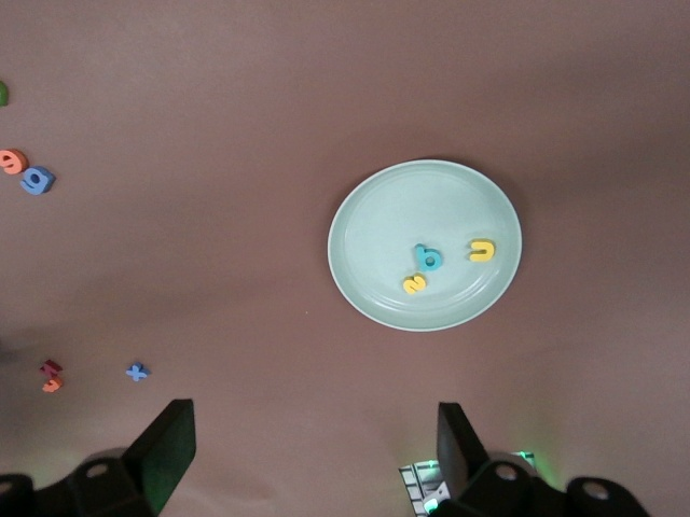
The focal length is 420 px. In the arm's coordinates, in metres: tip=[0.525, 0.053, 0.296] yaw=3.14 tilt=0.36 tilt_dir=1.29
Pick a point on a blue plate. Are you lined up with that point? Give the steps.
Blue plate: pixel (437, 205)
Going straight down, the gripper lands at: (362, 191)
Offset right in the image ≈ 0.076 m
Offset up in the image ≈ -0.015 m
Image right, in the arm's axes = (cos(yaw), sin(yaw)) = (cos(3.14), sin(3.14)) = (-1.000, 0.002)
Image up, in the arm's axes = (-sin(yaw), cos(yaw)) = (-0.002, -1.000)
Move = offset right * image right + offset up * image up = 0.076 * (-1.000, 0.002) + (-0.015) * (-0.002, -1.000) = (-0.076, 0.015) m
New position = tip + move = (0.525, 0.053) + (-0.076, 0.015) = (0.449, 0.068) m
Distance to move = sqrt((-0.076)^2 + 0.015^2) = 0.077 m
Lined up (within 0.02 m)? 0.077 >= 0.02, so no
